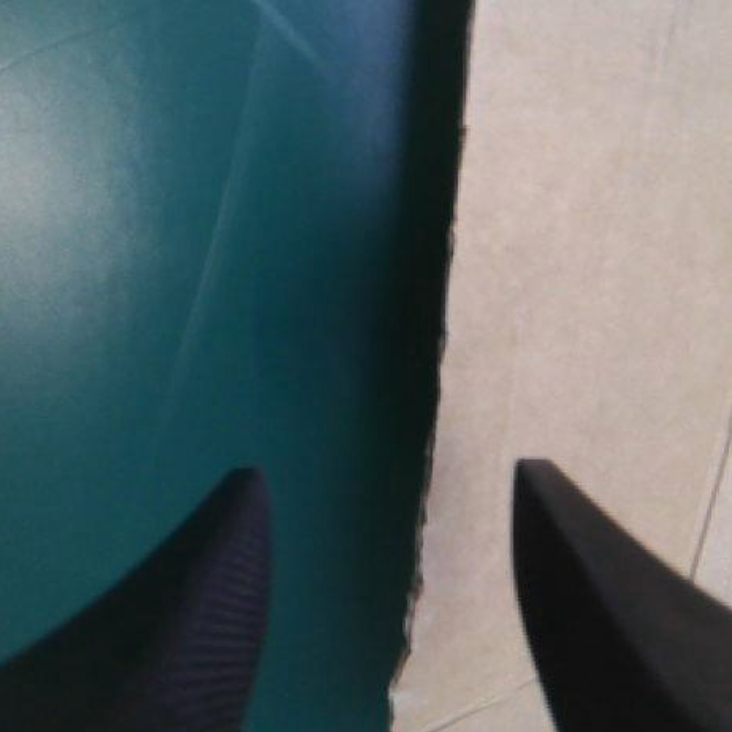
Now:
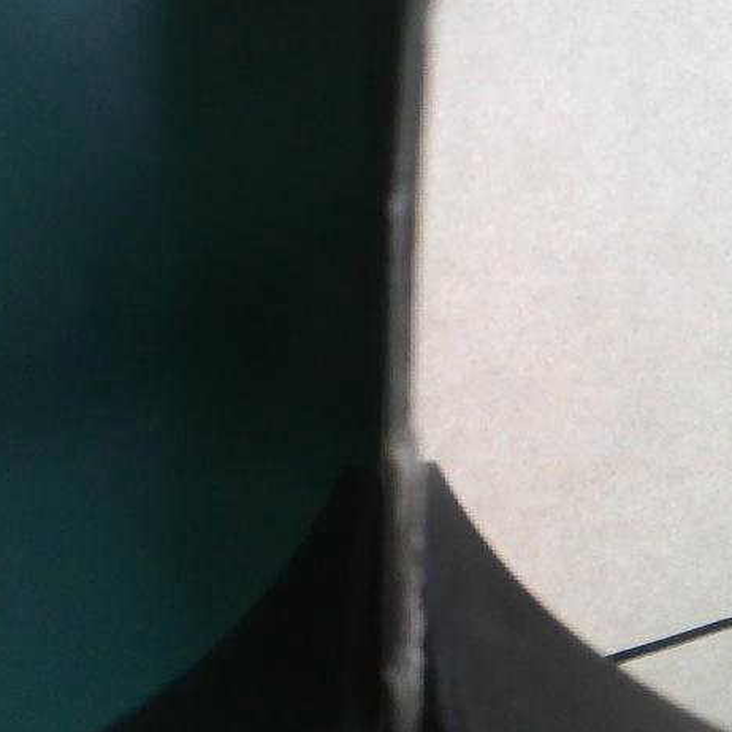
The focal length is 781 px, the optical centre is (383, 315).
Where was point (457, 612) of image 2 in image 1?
on the gripper
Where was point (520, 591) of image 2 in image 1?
on the gripper
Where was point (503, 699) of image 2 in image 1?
on the gripper
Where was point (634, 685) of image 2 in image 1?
on the gripper
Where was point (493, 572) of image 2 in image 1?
on the gripper
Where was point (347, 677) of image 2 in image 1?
on the gripper
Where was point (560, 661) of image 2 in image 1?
on the gripper
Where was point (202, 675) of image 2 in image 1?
on the gripper
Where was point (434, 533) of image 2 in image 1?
on the gripper
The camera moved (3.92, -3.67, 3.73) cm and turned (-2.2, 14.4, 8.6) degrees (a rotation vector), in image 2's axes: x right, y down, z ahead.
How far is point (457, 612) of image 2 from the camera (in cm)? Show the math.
In image 1: it moves with the camera, so can't triangulate
Estimated depth ≈ 7.7 cm
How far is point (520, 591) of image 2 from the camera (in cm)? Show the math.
In image 1: it moves with the camera, so can't triangulate
Estimated depth ≈ 8.2 cm
